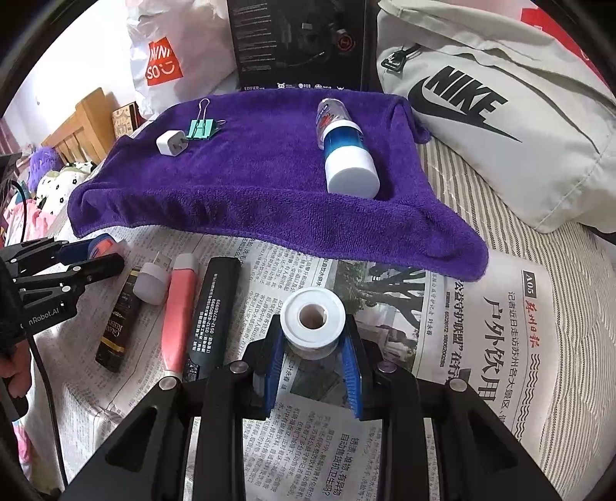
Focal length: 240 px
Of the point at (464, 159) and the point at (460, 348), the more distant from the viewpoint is the point at (464, 159).
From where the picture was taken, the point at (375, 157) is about 198 mm away.
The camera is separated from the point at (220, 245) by 158 mm.
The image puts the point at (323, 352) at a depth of 105 mm.
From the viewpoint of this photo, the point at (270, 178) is 186 mm away.
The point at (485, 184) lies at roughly 192 mm from the camera.
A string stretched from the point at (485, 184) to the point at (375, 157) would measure 126 mm.
